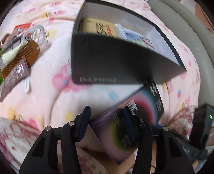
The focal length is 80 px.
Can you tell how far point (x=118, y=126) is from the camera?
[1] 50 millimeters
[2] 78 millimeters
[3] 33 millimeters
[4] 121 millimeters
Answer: 4
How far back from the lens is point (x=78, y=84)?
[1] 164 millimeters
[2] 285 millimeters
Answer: 1
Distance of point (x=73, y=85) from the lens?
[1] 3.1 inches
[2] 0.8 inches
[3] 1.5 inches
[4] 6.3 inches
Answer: 4
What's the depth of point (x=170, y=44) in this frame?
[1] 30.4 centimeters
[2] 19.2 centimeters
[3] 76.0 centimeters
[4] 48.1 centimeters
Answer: 2
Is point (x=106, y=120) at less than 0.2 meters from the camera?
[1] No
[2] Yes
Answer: 2
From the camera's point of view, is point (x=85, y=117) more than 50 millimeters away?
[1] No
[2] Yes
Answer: 2
